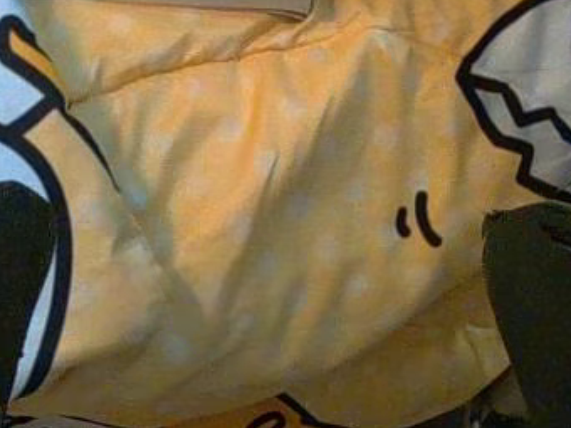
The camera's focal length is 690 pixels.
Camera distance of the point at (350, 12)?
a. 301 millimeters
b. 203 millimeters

a

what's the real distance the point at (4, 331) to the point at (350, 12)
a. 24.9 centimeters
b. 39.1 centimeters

a

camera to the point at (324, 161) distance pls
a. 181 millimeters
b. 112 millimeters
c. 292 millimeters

c

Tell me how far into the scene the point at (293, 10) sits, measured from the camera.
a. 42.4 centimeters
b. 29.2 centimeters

b

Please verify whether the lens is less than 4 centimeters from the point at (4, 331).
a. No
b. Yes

a

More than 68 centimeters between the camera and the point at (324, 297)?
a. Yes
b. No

b

